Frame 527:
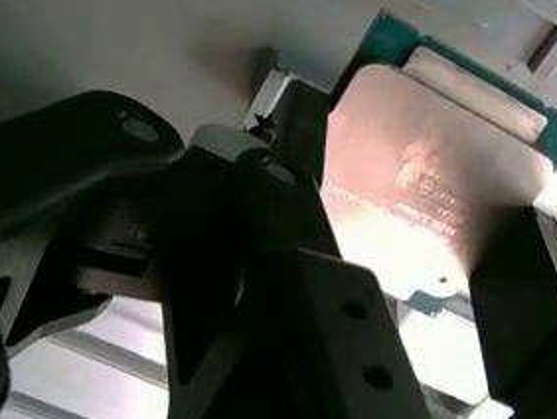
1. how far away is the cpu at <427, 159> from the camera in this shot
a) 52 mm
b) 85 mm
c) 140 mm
c)
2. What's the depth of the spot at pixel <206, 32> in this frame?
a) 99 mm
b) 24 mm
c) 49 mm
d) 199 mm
d)
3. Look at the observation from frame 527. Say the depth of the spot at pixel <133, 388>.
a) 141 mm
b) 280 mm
b)
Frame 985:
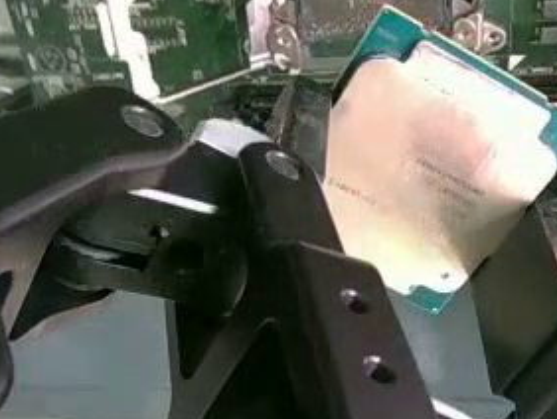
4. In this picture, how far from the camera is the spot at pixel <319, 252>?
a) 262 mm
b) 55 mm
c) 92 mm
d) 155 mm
c)
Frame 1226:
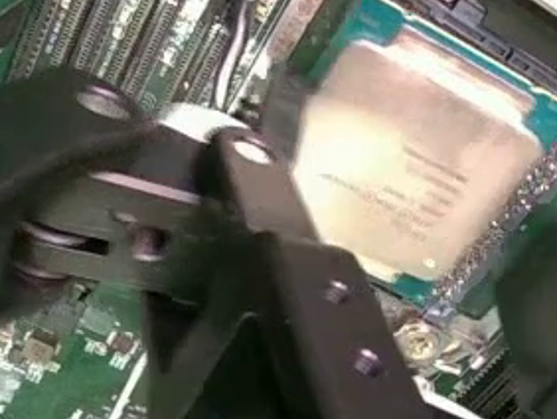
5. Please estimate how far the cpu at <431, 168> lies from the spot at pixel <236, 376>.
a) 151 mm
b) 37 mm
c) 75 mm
c)
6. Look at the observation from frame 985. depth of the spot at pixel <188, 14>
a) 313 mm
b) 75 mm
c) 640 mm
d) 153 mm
a)
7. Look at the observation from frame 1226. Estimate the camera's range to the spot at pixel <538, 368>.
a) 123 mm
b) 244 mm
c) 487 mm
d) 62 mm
a)
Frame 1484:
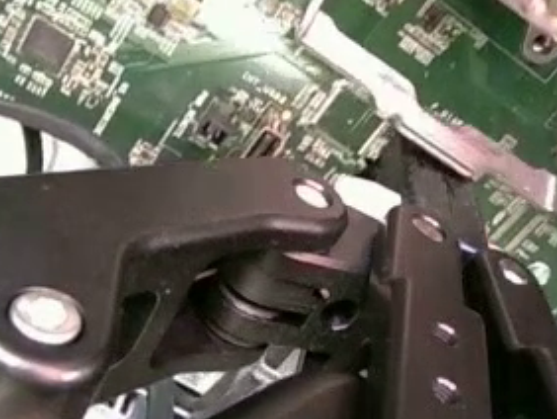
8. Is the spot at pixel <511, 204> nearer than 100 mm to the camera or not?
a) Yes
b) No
b)
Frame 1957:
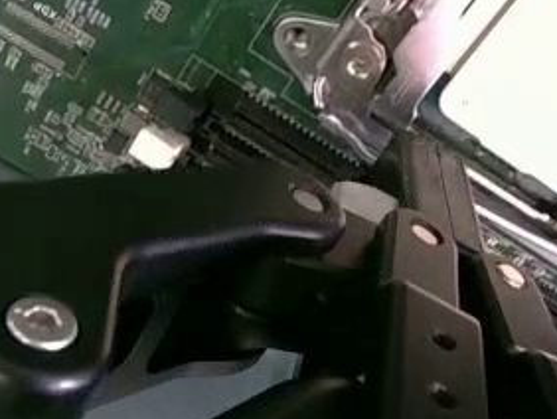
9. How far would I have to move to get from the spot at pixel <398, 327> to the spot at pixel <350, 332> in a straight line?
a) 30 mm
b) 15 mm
b)
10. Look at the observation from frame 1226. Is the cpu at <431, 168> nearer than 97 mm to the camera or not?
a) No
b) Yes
a)
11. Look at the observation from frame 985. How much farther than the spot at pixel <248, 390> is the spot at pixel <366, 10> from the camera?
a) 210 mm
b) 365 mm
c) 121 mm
a)
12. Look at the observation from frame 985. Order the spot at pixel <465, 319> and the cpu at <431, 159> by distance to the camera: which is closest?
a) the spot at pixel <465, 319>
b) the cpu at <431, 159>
b)
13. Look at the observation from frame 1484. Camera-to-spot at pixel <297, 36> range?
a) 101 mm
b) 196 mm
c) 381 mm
b)
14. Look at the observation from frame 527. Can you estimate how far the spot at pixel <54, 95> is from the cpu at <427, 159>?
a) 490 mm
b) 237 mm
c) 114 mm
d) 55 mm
c)
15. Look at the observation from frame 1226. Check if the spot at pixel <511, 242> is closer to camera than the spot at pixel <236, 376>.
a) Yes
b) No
b)
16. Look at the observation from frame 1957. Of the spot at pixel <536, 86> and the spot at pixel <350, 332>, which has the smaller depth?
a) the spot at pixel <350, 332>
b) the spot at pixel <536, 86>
a)
